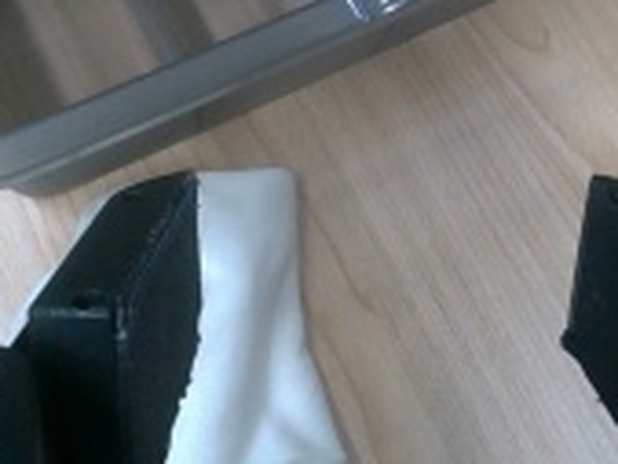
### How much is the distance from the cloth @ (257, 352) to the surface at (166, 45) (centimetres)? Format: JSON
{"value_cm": 9.5}

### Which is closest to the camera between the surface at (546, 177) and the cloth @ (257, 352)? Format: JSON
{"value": "cloth @ (257, 352)"}

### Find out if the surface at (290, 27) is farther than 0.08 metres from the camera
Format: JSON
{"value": true}

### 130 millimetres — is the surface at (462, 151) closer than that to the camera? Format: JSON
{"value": false}

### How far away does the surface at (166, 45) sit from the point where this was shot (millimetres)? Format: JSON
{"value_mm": 235}

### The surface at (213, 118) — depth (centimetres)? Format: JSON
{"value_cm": 22.3}

